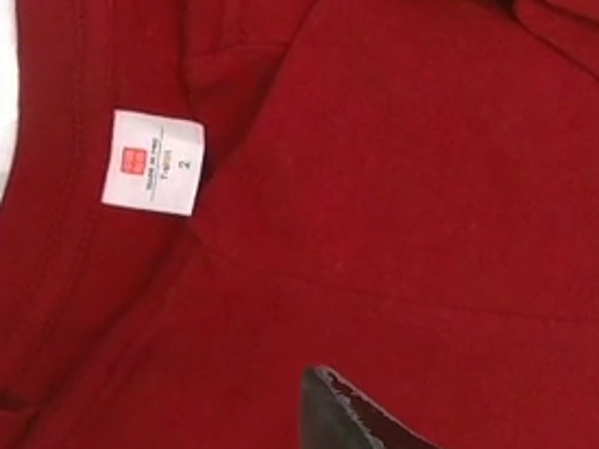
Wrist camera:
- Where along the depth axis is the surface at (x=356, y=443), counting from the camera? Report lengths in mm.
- Roughly 108 mm from the viewpoint.
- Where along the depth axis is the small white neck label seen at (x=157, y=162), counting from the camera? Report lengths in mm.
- 224 mm from the camera.
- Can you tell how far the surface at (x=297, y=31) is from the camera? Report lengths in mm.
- About 230 mm.
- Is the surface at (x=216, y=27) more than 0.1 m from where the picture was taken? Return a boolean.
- true
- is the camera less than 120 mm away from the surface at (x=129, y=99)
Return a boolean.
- false
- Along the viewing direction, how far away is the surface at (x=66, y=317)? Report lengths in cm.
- Roughly 22.1 cm from the viewpoint.
